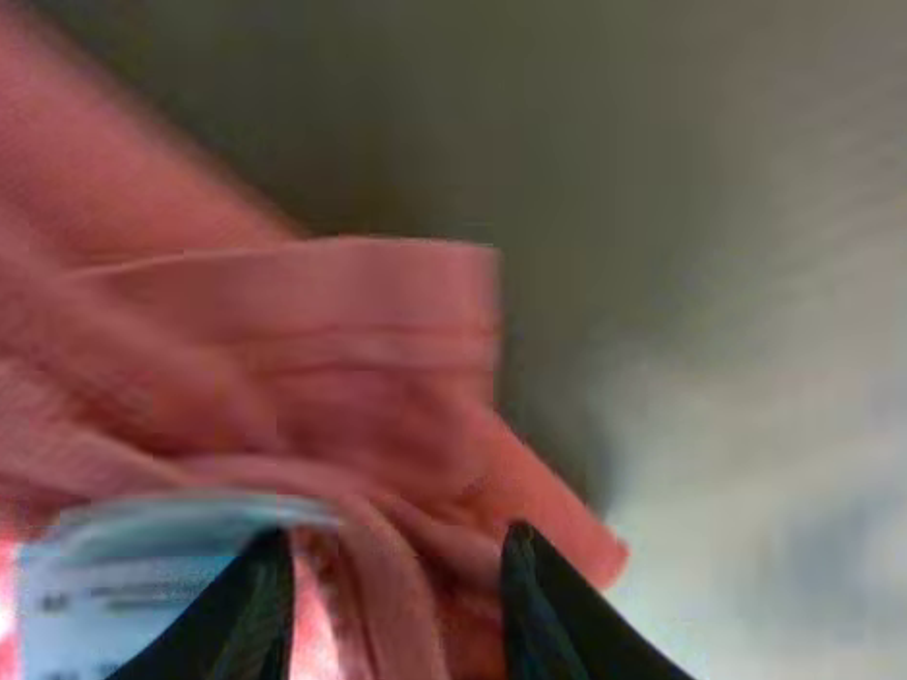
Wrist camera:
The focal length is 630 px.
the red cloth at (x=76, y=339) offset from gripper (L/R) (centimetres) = left: 5.5
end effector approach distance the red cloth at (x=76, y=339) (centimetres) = 2.6
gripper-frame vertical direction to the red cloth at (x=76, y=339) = up
